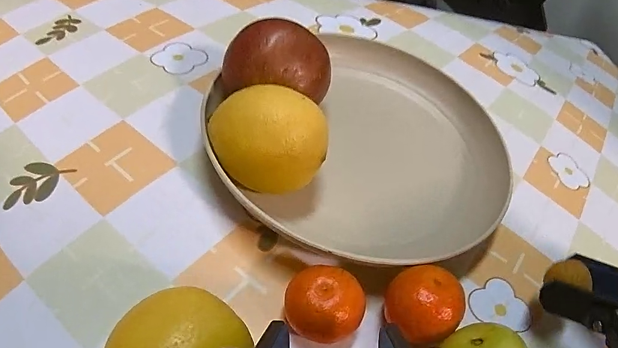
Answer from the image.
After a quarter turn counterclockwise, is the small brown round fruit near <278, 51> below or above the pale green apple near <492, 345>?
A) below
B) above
A) below
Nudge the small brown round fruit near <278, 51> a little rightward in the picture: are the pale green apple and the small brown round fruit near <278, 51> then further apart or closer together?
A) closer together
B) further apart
A) closer together
